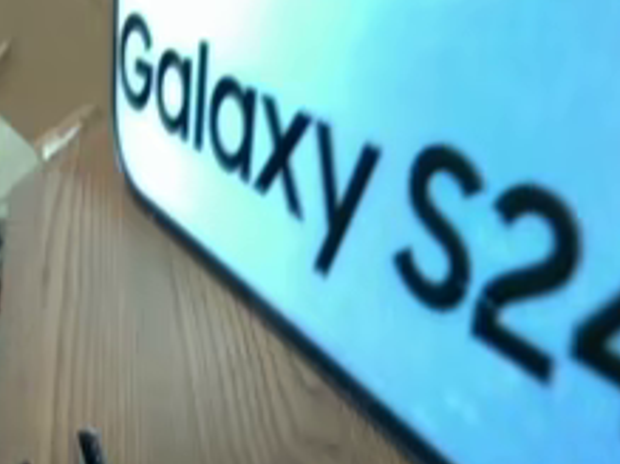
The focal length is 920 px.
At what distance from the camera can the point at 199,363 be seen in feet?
1.825

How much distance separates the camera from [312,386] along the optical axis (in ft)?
1.628

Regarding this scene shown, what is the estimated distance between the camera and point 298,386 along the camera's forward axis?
0.501 metres

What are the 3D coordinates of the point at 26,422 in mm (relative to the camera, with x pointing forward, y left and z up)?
(617, 197, -134)

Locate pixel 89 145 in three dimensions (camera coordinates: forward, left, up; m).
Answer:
(0.835, 0.204, 0.080)

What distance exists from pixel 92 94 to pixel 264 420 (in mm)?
453

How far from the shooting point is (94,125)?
0.852 metres

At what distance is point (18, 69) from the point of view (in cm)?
81.5

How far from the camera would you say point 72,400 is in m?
0.604

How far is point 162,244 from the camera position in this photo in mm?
660

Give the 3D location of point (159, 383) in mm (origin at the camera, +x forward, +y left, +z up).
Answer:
(565, 94, -94)

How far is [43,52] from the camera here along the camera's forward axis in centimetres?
81.3

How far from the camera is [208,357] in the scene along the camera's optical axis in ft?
1.828
